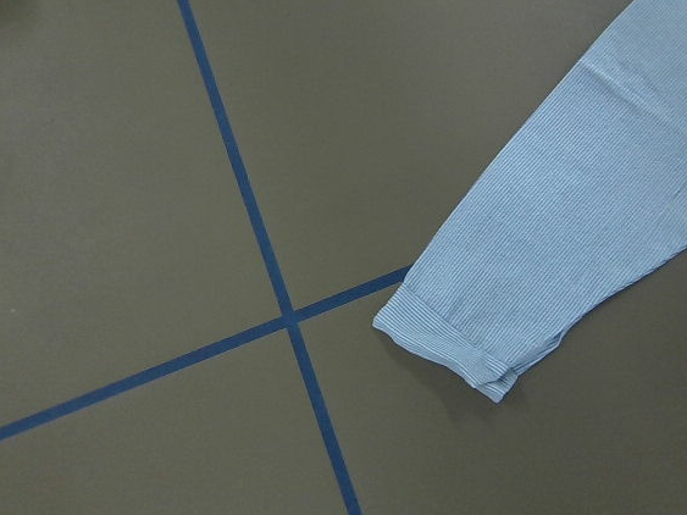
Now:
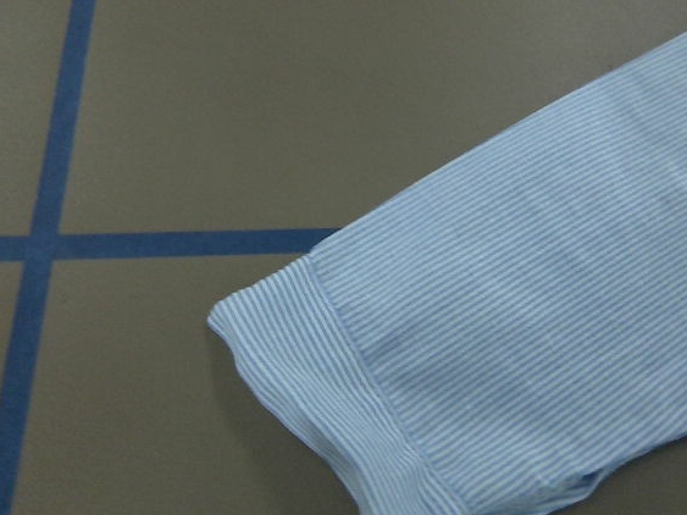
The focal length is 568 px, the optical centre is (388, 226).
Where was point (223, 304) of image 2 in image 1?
[377, 317]
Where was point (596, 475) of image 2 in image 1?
[559, 335]
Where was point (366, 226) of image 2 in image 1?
[424, 260]
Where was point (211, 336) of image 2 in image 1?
[377, 332]
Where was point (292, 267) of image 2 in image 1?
[398, 290]
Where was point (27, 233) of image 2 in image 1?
[281, 314]
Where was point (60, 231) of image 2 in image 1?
[294, 309]
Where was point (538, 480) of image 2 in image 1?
[533, 345]
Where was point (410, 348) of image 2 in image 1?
[462, 308]
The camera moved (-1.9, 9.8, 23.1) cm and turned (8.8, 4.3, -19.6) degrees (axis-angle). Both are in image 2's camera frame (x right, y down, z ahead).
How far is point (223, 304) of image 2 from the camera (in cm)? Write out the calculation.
In image 1: (377, 317)
Lens distortion: small
With the camera's turn undone = (377, 317) rotated by (-8.8, -4.3, 19.6) degrees = (287, 392)
Disparity in y = 392 − 304 = 88 px
Pixels from centre = 392 − 226 = 166 px
Depth = (focal length × move down − pixels from centre × move ahead) ÷ disparity = (568 × 9.8 − 166 × 23.1) ÷ 88 = (5566.4 − 3834.6) ÷ 88 = 1731.8 ÷ 88 = 19.7 cm
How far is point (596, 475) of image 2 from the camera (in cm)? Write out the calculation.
In image 1: (559, 335)
Lens distortion: small
With the camera's turn undone = (559, 335) rotated by (-8.8, -4.3, 19.6) degrees = (459, 471)
Disparity in x = 459 − 596 = -137 px
Pixels from centre = 459 − 388 = 71 px
Depth = (focal length × move right − pixels from centre × move ahead) ÷ disparity = (568 × (-1.9) − 71 × 23.1) ÷ (-137) = (-1079.2 − 1640.1) ÷ (-137) = -2719.3 ÷ (-137) = 19.8 cm
